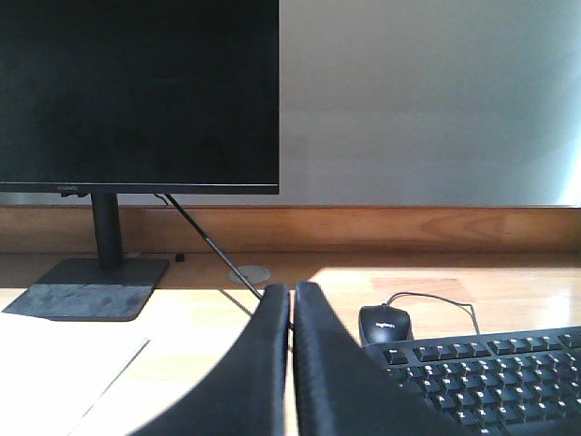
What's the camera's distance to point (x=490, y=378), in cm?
45.4

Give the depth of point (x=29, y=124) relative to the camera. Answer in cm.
56.8

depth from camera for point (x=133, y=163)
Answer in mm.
580

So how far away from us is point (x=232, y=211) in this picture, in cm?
77.8

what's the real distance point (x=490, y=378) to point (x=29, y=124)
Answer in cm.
58.9

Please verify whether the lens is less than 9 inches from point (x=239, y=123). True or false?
False

